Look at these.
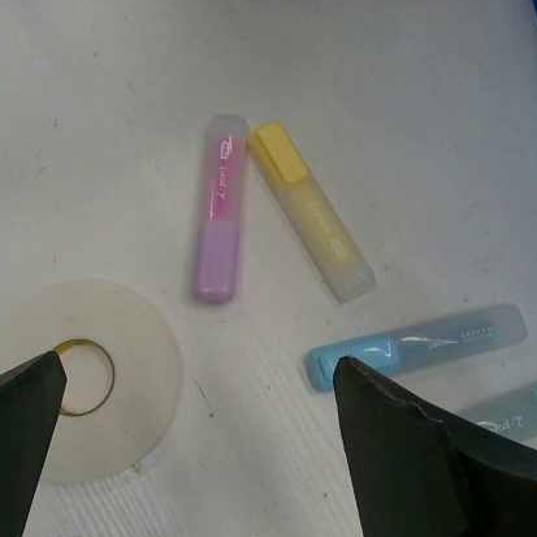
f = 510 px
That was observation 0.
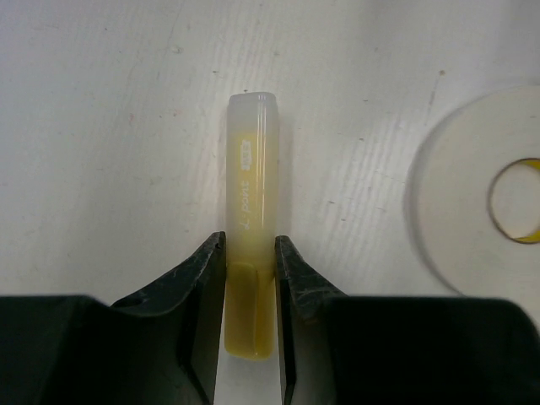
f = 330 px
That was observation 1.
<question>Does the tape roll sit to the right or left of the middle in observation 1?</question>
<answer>Right</answer>
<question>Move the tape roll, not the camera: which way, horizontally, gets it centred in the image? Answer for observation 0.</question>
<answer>Right</answer>
